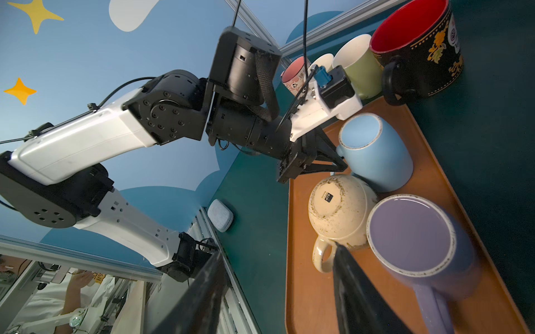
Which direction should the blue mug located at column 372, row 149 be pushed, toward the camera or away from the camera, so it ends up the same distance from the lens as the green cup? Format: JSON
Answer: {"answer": "away from the camera"}
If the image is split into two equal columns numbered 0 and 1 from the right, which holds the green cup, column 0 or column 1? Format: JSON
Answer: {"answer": "column 0"}
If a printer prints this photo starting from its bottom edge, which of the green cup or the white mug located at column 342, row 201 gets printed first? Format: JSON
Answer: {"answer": "the white mug"}
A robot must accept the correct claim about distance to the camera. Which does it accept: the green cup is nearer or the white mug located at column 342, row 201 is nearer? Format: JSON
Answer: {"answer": "the white mug is nearer"}
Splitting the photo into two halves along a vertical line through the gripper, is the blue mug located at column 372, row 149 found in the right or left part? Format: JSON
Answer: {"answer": "right"}
